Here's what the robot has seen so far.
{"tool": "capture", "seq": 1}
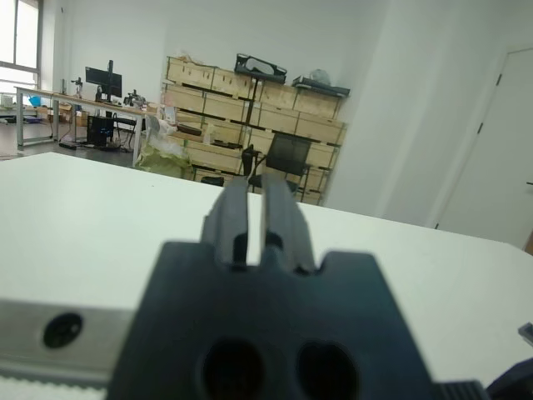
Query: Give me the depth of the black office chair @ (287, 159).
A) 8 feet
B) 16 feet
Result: A
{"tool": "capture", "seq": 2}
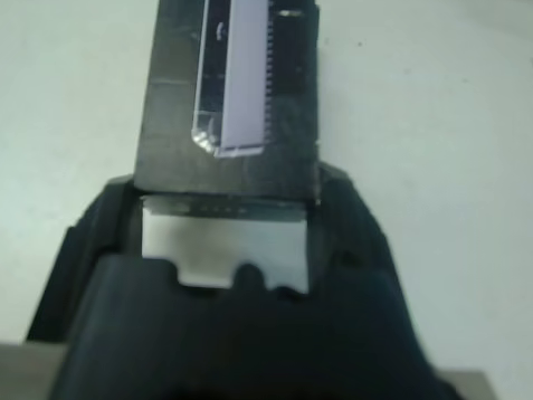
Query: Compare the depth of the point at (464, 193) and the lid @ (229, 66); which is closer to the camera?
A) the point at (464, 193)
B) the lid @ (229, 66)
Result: B
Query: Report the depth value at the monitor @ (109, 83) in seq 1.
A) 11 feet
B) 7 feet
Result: A
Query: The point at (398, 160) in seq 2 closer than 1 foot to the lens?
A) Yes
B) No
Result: A
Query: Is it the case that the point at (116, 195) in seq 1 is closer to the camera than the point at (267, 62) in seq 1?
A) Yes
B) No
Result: A
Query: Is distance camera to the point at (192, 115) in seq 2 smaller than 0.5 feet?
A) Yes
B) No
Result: A
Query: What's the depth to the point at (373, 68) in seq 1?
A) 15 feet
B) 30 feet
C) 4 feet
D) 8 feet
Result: D
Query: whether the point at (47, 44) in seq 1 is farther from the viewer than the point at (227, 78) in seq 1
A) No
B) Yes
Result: B
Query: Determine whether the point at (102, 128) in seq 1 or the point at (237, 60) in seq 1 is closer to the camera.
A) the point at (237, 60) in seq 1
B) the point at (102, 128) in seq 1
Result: A
